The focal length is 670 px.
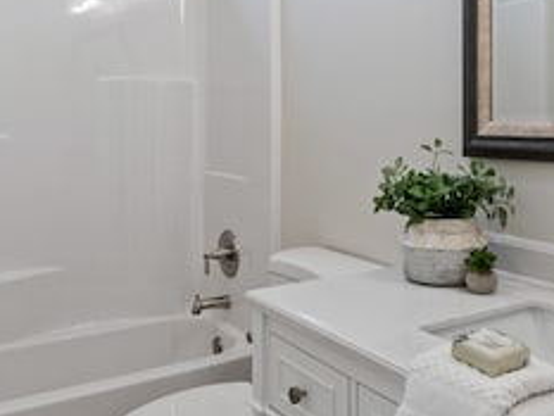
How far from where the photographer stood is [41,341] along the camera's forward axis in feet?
8.87

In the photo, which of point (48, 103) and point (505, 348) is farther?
point (48, 103)

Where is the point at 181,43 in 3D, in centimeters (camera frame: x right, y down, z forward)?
(-40, -71, 286)

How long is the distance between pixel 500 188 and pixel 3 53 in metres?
2.02

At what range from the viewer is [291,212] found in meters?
2.31

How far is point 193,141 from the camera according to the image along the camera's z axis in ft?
9.55

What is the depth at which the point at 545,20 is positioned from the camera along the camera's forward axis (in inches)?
50.9

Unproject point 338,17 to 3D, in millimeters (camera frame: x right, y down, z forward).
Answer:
(192, -582, 1960)

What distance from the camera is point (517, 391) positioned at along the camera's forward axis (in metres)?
0.82

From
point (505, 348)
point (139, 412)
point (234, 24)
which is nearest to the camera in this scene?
point (505, 348)

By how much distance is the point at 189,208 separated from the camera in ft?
9.63

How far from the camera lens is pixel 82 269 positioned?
9.17 ft

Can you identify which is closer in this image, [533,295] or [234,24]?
[533,295]

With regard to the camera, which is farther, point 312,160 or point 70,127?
point 70,127

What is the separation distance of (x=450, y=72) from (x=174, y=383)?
1433mm

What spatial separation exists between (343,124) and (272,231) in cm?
54

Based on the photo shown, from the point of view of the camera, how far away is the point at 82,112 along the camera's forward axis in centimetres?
276

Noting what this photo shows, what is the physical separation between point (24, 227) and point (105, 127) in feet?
1.59

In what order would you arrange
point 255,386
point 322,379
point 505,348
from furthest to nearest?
point 255,386, point 322,379, point 505,348

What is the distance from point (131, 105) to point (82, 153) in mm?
274

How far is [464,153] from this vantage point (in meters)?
1.50

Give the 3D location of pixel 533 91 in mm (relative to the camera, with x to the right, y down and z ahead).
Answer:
(544, -247, 1332)

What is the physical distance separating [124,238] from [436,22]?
1717 mm
